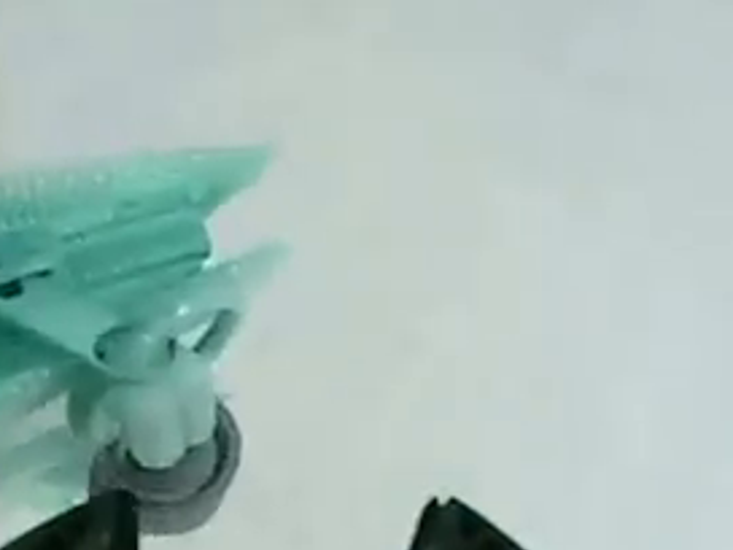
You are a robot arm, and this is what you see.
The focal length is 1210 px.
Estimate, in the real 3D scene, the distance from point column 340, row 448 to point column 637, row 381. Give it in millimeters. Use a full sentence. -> Going straight from point column 340, row 448 to point column 637, row 381 covers 94 millimeters.
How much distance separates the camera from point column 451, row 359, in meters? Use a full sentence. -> In camera coordinates, point column 451, row 359 has a depth of 0.357 meters.
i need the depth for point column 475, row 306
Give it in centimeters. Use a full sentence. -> Point column 475, row 306 appears at a camera distance of 36.3 centimeters.
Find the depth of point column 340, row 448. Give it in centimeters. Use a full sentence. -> From the viewpoint of this photo, point column 340, row 448 is 34.2 centimeters away.
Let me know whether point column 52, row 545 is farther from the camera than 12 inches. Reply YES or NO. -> NO
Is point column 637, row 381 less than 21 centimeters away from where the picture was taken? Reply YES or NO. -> NO
